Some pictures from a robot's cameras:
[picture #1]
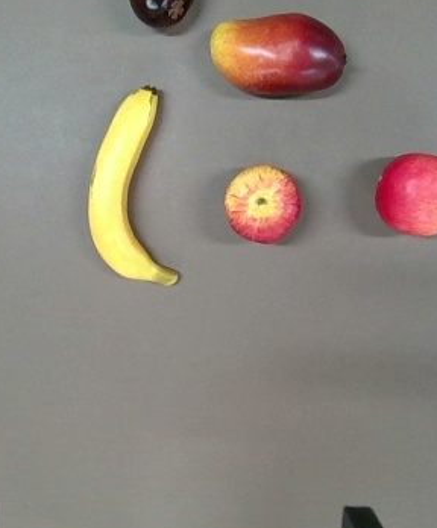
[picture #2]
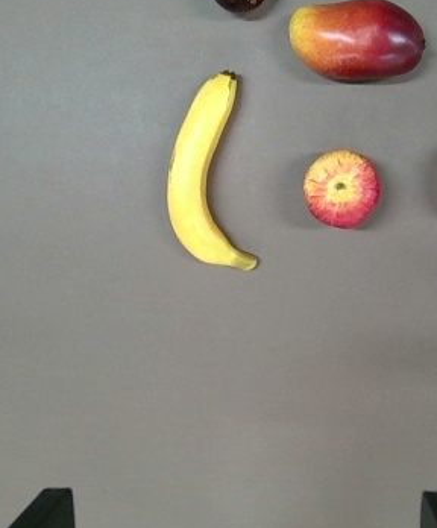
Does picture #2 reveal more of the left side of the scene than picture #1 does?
yes

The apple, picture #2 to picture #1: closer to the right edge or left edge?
left edge

